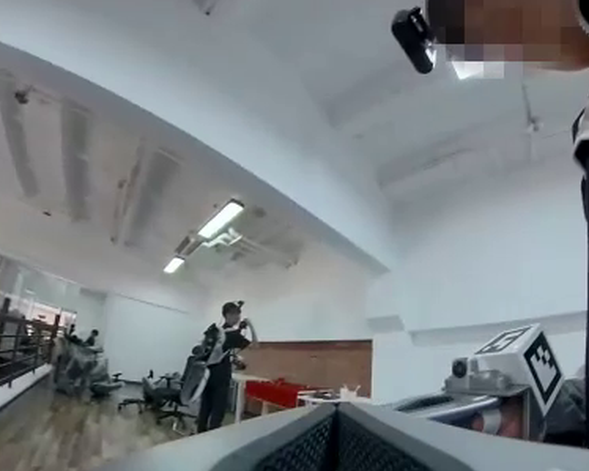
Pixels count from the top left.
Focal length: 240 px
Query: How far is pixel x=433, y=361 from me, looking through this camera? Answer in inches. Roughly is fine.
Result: 71
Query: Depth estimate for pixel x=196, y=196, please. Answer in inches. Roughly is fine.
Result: 149
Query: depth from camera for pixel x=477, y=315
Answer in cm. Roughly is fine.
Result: 165
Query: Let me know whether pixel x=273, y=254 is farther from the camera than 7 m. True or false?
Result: False
